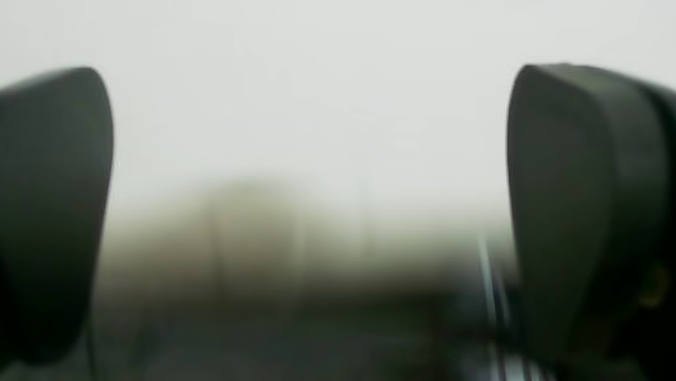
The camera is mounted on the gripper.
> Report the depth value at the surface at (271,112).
That's 174 mm.
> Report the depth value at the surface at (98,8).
That's 178 mm.
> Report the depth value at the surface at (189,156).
That's 175 mm.
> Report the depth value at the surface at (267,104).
That's 174 mm.
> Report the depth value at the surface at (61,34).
That's 178 mm.
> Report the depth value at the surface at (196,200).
That's 174 mm.
